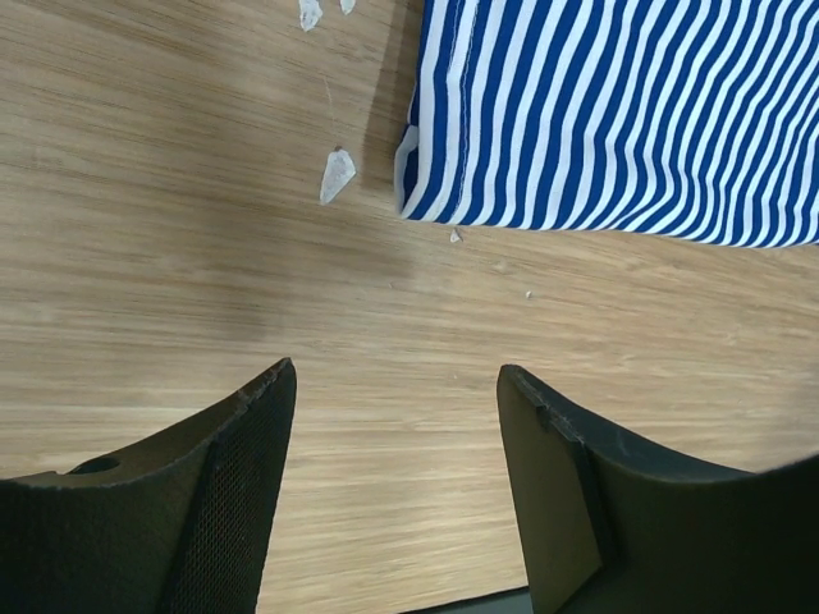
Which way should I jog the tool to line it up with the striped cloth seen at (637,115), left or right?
right
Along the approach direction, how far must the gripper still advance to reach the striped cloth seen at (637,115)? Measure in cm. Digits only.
7.9
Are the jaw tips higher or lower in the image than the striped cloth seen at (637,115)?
lower
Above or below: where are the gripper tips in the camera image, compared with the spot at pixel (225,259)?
below
